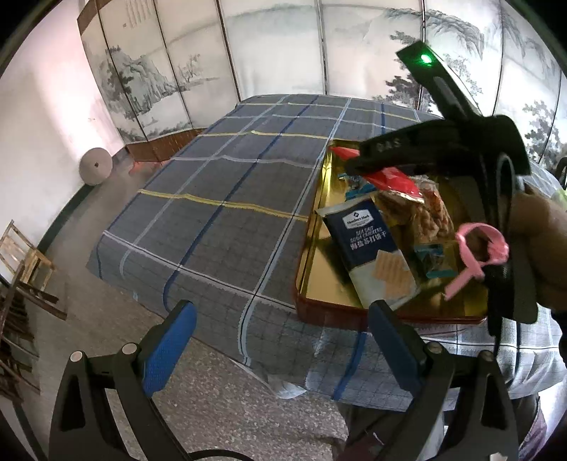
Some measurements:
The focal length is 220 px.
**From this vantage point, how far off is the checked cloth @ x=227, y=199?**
Approximately 29.9 cm.

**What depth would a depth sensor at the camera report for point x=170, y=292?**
Approximately 21.6 cm.

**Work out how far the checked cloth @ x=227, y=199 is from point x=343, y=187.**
Approximately 16.2 cm.

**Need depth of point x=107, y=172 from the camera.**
Approximately 192.7 cm.

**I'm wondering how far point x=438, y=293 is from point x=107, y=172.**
Approximately 302.9 cm.

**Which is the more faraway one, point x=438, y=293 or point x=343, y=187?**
Point x=343, y=187.

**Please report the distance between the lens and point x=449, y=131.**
Approximately 8.4 cm.

